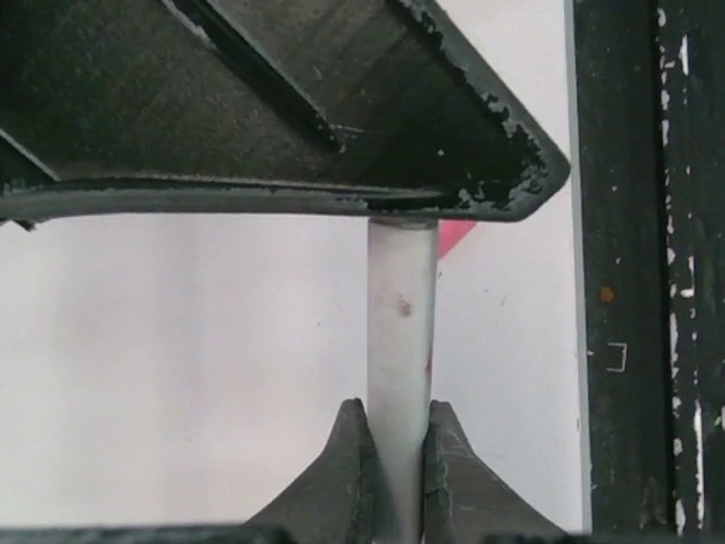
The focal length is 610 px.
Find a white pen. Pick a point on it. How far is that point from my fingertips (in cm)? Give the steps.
Where the fingertips would meet: pixel (404, 413), depth: about 14.9 cm
White pen: pixel (401, 274), depth: about 10.3 cm
Ahead = object depth - fingertip depth = 10.3 - 14.9 = -4.6 cm
Right of the fingertips: about 0.0 cm
Down from the fingertips: about -2.9 cm
Total distance = sqrt(ahead^2 + right^2 + down^2) = sqrt((-4.6)^2 + 0.0^2 + (-2.9)^2) = 5.4 cm
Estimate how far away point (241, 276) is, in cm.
37.6
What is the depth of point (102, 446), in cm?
44.6
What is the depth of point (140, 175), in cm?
8.6
